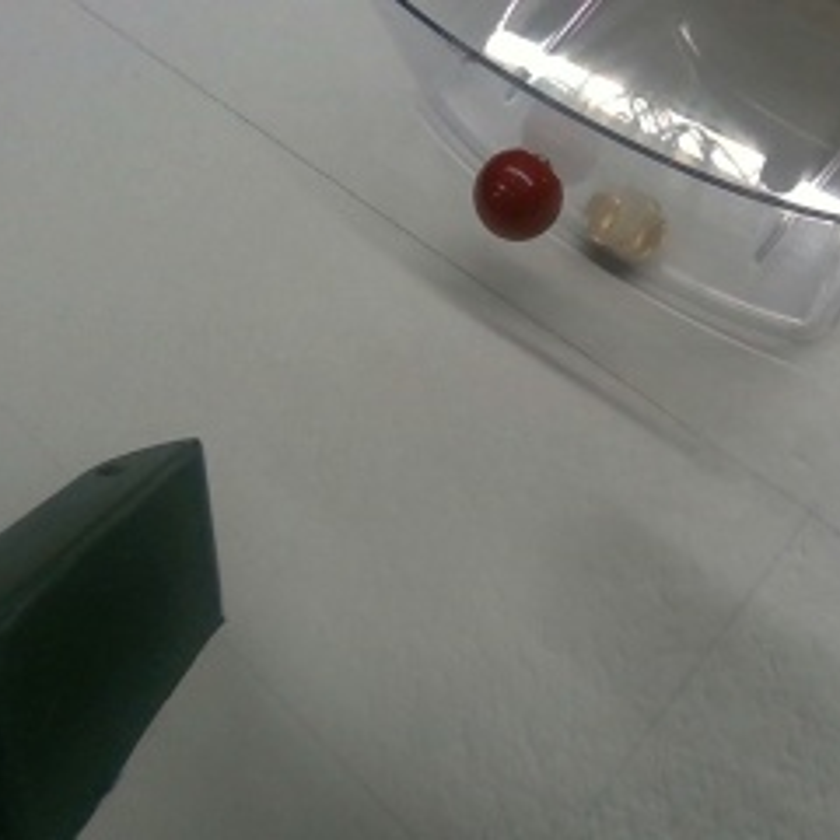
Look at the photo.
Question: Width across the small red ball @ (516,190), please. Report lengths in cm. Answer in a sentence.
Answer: A grasp on the small red ball @ (516,190) requires a jaw opening of about 1.6 centimetres.

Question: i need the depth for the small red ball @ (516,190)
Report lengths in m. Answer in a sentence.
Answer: The distance between the lens and the small red ball @ (516,190) is 0.143 metres.

